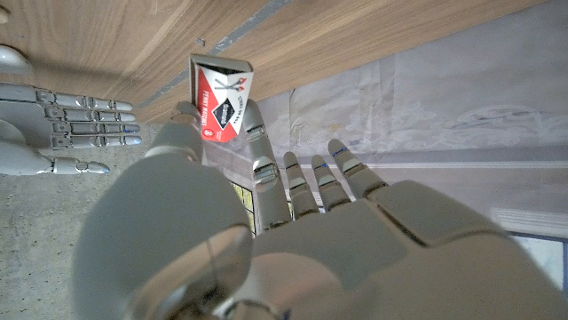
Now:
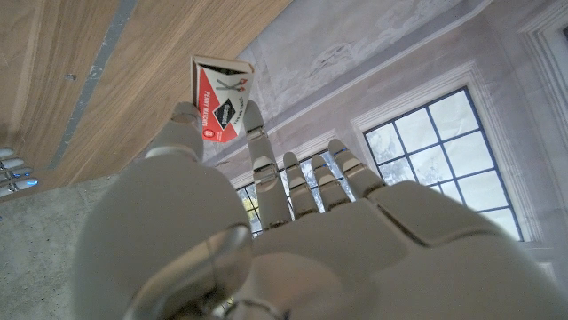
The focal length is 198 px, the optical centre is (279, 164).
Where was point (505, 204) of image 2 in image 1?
out of view
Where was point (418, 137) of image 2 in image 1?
out of view
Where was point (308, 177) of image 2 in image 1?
hidden
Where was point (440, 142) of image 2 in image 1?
out of view
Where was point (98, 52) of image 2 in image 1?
[240, 25]
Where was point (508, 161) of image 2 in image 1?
out of view
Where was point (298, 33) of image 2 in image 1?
[460, 71]
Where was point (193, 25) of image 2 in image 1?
[347, 24]
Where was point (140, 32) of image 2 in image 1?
[292, 17]
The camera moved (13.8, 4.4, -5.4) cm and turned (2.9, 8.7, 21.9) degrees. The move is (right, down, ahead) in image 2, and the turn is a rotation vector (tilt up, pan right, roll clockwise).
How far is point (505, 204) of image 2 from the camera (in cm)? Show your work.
Same point in image 1: out of view, so can't triangulate
Estimated depth ≈ 32.9 cm
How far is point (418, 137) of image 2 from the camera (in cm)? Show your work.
Same point in image 1: out of view, so can't triangulate
Estimated depth ≈ 36.4 cm
